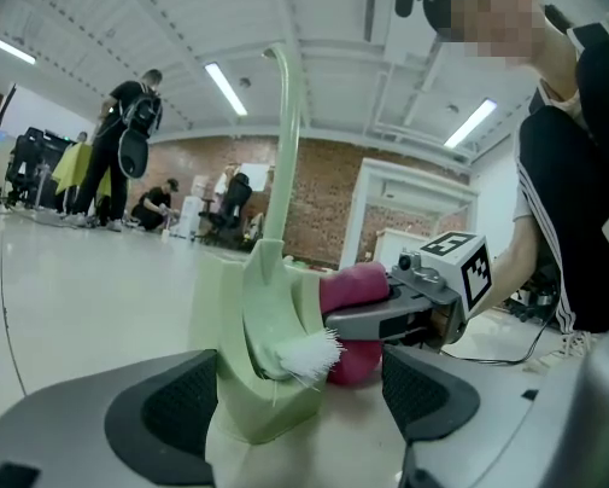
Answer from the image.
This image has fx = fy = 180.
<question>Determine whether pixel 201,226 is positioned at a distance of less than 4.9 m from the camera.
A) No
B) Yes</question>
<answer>B</answer>
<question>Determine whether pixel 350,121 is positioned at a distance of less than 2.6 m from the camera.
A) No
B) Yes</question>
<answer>A</answer>
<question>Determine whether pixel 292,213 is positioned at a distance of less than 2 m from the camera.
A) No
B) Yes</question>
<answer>A</answer>
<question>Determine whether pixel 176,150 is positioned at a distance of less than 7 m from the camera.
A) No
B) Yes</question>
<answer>B</answer>
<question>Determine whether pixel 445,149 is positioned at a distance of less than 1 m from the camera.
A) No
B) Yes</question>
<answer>A</answer>
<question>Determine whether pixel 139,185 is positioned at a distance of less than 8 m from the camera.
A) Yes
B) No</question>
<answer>A</answer>
